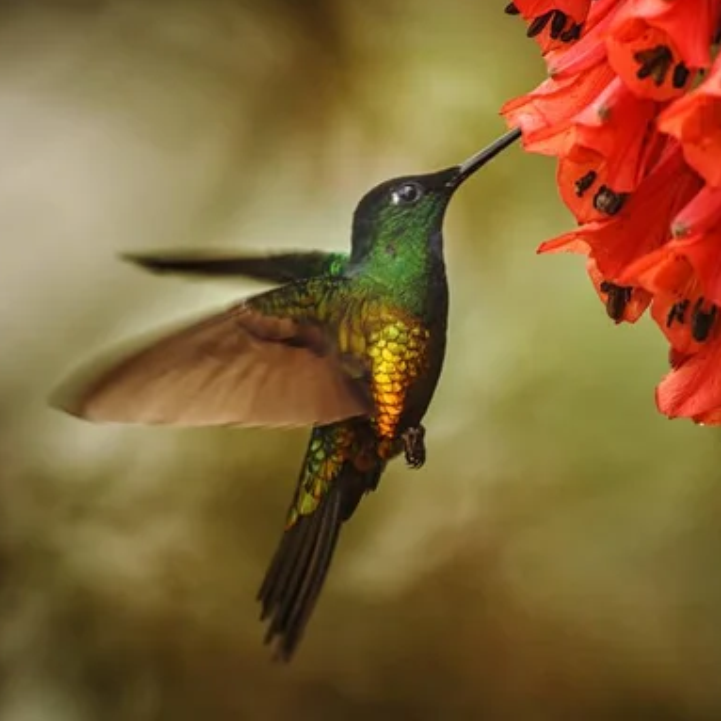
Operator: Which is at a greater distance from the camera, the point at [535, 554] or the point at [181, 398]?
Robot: the point at [535, 554]
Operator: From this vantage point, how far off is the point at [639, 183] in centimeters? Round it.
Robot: ~40 cm
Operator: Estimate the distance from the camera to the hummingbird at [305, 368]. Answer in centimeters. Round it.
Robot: ~55 cm
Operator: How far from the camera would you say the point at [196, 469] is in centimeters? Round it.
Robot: ~75 cm
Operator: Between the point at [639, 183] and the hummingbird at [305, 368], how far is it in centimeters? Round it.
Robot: ~16 cm
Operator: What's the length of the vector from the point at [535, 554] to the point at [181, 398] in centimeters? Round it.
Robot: ~24 cm
